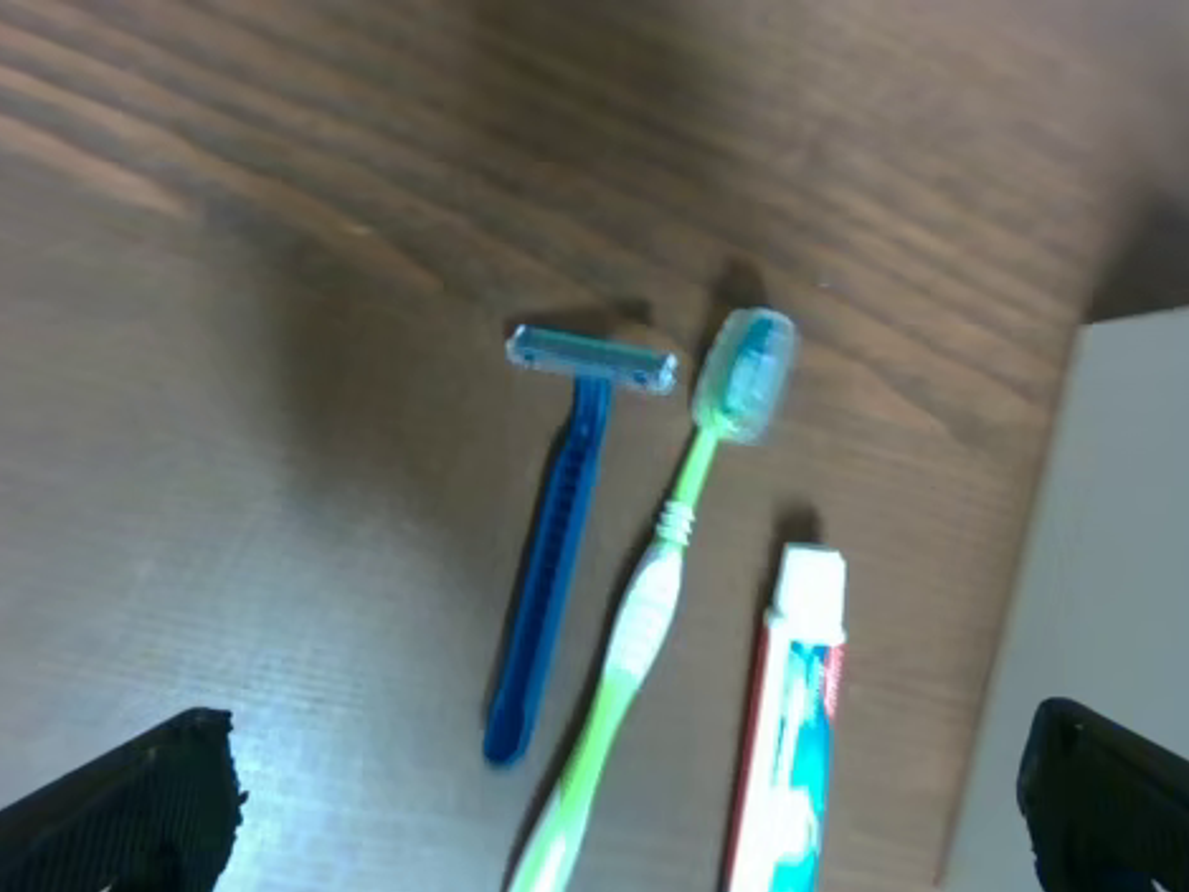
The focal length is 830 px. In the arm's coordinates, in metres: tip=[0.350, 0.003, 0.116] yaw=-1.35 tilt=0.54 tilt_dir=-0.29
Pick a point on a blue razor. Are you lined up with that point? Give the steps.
Blue razor: at (602, 366)
Going straight down, the gripper lands at: (471, 587)
Offset right in the picture ~ 0.029 m
Offset up in the picture ~ 0.058 m
Picture right, in the arm's axes = (cos(yaw), sin(yaw)) = (cos(-1.35), sin(-1.35)) = (0.219, -0.976)
Picture up, in the arm's axes = (-sin(yaw), cos(yaw)) = (0.976, 0.219)
Move = offset right * picture right + offset up * picture up = 0.029 * (0.219, -0.976) + 0.058 * (0.976, 0.219) = (0.063, -0.016) m
Goal = tip + move = (0.350, 0.003) + (0.063, -0.016) = (0.413, -0.013) m
Length of the move = sqrt(0.063**2 + (-0.016)**2) = 0.065 m
Lined up (within 0.02 m)? 0.065 >= 0.02, so no
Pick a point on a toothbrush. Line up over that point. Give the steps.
Toothbrush: at (749, 358)
Going straight down, the gripper lands at: (471, 587)
Offset right in the picture ~ 0.068 m
Offset up in the picture ~ 0.061 m
Picture right, in the arm's axes = (cos(yaw), sin(yaw)) = (cos(-1.35), sin(-1.35)) = (0.219, -0.976)
Picture up, in the arm's axes = (-sin(yaw), cos(yaw)) = (0.976, 0.219)
Move = offset right * picture right + offset up * picture up = 0.068 * (0.219, -0.976) + 0.061 * (0.976, 0.219) = (0.074, -0.053) m
Goal = tip + move = (0.350, 0.003) + (0.074, -0.053) = (0.424, -0.050) m
Length of the move = sqrt(0.074**2 + (-0.053)**2) = 0.091 m
Lined up to begin with (within 0.02 m)? 0.091 >= 0.02, so no
